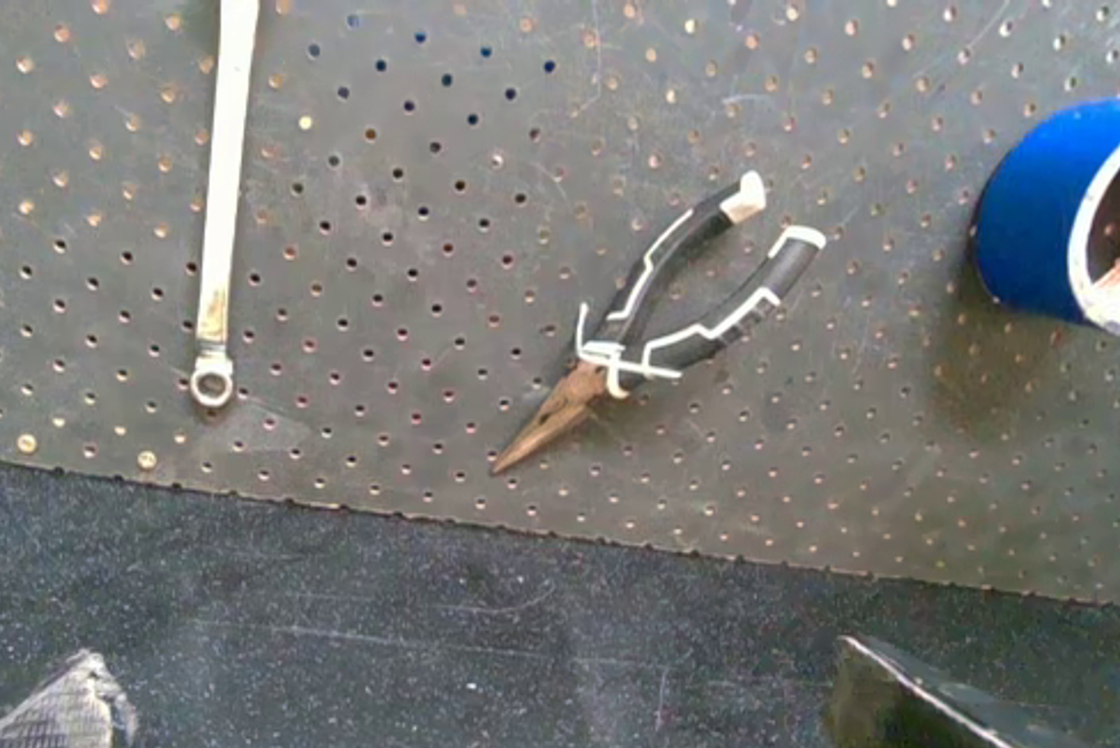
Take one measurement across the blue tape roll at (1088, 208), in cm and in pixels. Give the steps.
Real size ~ 8.8 cm
Edges: (1086, 104), (1086, 323)
Apparent size = 323 - 104 = 219 px
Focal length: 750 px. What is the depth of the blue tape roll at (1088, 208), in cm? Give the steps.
Distance from the camera = focal length * real size / apparent size = 750 * 8.8 / 219 = 30.1 cm
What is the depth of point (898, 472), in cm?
37.4
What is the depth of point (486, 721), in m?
0.270
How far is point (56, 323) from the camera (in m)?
0.309
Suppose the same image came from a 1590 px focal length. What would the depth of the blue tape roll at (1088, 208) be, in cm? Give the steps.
Distance from the camera = focal length * real size / apparent size = 1590 * 8.8 / 219 = 63.9 cm
